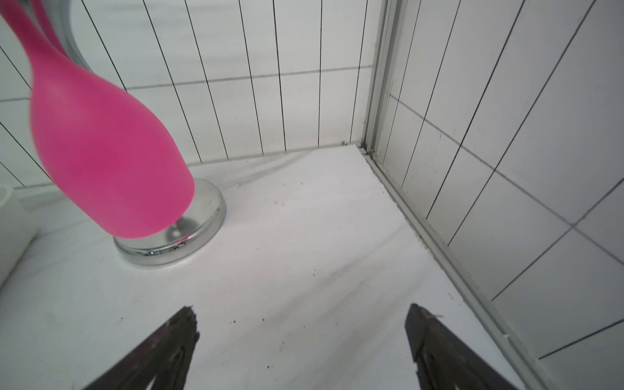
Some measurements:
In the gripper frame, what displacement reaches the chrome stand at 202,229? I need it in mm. 139mm left / 84mm down / 182mm forward
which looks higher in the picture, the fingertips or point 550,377 The fingertips
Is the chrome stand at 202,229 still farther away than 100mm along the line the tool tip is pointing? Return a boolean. True
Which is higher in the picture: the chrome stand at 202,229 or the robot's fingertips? The chrome stand at 202,229
